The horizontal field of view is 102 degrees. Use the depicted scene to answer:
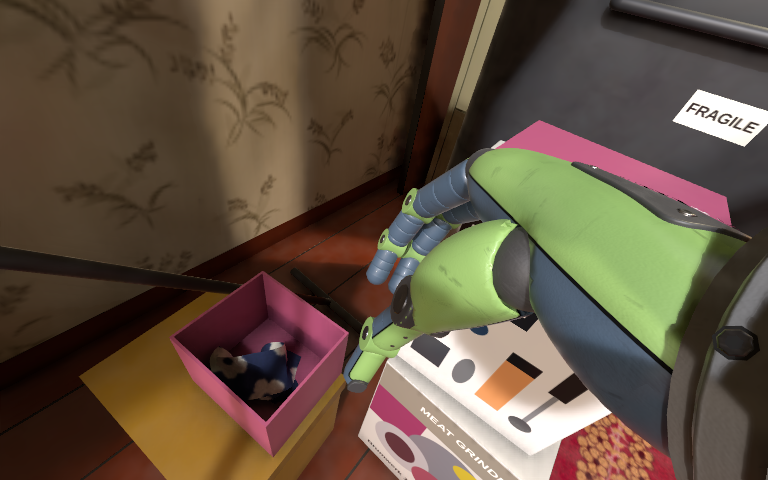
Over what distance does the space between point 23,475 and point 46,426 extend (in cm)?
6.6

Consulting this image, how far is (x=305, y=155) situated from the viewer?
31.34 inches

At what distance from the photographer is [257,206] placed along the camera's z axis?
764 mm

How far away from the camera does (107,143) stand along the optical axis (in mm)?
467

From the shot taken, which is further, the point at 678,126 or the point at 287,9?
the point at 287,9

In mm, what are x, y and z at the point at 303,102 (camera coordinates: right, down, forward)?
(-180, -307, 702)

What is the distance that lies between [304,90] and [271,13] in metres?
0.157

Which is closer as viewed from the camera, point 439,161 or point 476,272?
point 476,272

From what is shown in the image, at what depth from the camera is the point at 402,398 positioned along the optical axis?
39.7 centimetres

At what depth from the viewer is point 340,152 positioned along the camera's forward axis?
2.943 ft

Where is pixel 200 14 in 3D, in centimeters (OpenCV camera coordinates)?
(-27.4, -33.6, 46.9)

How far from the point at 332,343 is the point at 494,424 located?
20.5cm

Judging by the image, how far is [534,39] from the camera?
0.351 meters

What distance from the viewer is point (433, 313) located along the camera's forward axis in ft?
0.338

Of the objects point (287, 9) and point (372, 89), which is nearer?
point (287, 9)

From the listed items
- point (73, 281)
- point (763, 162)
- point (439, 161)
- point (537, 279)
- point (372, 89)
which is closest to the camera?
point (537, 279)

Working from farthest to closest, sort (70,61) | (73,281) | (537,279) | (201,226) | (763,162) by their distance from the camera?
(201,226) > (73,281) > (70,61) > (763,162) > (537,279)

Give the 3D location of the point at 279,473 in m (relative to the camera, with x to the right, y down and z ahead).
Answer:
(-0.130, 0.290, 0.391)

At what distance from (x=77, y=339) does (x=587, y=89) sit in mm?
908

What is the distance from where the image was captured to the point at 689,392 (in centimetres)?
4.2

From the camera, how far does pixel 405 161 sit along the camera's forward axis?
3.589 feet

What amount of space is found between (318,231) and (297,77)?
0.435 metres

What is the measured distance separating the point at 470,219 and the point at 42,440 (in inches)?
29.61
